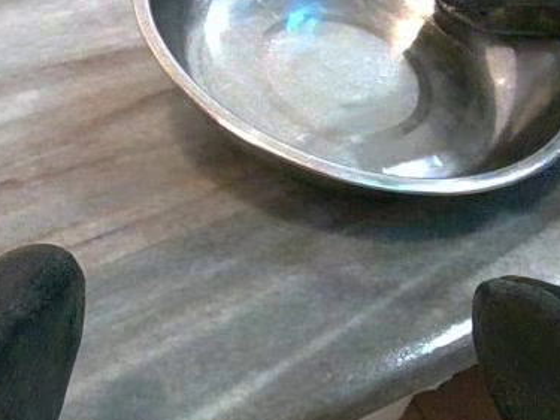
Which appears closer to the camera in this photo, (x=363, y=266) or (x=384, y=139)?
(x=363, y=266)

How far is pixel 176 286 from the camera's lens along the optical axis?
17.8cm

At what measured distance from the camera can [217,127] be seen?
187 mm

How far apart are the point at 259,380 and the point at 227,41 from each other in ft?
0.497

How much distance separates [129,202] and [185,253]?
30mm

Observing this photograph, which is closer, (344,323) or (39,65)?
(344,323)

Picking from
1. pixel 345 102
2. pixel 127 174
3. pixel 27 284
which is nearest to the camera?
pixel 27 284

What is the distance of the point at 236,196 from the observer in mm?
209

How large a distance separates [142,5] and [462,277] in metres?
0.136

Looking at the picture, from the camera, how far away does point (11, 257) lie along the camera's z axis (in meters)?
0.088

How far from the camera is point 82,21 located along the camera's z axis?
0.291m

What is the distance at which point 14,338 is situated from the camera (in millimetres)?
68

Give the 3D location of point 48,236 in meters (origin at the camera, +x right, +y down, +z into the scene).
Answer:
(-0.073, 0.009, 0.187)

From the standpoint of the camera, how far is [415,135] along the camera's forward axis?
0.241m

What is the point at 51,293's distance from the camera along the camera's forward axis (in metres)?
0.081

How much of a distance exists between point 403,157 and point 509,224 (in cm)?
4.4

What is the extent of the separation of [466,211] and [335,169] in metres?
0.062

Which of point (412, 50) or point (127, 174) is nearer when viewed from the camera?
point (127, 174)

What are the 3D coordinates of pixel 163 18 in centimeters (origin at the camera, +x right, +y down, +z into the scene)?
(-4.4, -7.1, 22.9)

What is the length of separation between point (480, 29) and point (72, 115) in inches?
6.71

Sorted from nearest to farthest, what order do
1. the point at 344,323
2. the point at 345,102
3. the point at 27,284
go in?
the point at 27,284
the point at 344,323
the point at 345,102

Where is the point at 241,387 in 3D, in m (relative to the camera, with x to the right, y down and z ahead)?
(-0.010, 0.047, 0.157)

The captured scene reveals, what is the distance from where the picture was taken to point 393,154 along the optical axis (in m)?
0.230
